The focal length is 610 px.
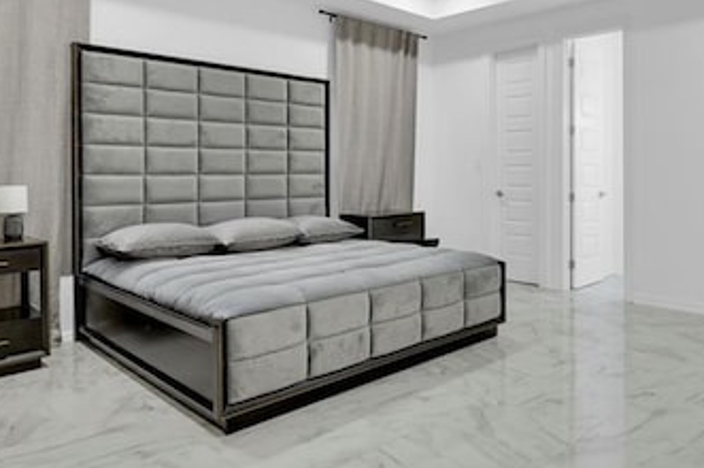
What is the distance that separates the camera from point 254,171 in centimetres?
487

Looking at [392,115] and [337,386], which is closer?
[337,386]

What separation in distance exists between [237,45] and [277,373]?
2.93m

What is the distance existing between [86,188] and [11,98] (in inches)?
25.6

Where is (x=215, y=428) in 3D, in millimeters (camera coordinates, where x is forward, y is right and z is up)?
(2847, -540, -800)

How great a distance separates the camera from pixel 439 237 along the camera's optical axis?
638 cm

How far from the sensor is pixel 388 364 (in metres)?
3.36

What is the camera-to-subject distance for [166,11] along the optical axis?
4.51m

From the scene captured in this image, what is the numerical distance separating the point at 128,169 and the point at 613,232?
4.53 m

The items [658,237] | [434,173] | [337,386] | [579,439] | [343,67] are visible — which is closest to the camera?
[579,439]

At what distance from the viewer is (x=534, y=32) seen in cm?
527

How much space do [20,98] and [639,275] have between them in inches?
174

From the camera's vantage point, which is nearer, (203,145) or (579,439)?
(579,439)

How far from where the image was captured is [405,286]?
334 centimetres

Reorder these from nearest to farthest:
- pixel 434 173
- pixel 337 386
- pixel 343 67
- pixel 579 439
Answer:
1. pixel 579 439
2. pixel 337 386
3. pixel 343 67
4. pixel 434 173

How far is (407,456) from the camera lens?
2.46 m

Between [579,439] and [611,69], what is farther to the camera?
[611,69]

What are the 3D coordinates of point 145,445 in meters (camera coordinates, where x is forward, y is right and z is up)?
(2.74, -0.78, -0.82)

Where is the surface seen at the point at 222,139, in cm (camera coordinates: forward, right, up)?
(469, -92, 72)

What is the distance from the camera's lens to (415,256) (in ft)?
12.5

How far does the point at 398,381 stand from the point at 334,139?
8.89 ft

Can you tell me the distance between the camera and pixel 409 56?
590 centimetres

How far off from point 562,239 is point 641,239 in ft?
2.73
